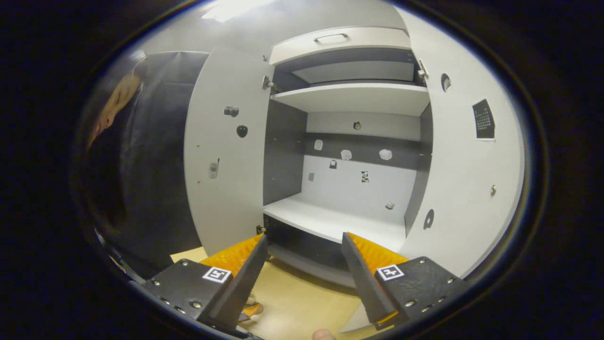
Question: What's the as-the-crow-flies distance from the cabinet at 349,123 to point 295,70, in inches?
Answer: Straight line: 12.6 in.

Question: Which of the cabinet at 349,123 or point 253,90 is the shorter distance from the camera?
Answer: It's point 253,90.

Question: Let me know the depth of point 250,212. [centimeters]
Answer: The depth is 44.7 cm.

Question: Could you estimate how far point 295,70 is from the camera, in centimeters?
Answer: Approximately 46.1 cm.

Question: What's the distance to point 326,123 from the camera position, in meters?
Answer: 0.577 m or so.

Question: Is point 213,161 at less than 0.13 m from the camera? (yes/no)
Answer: no

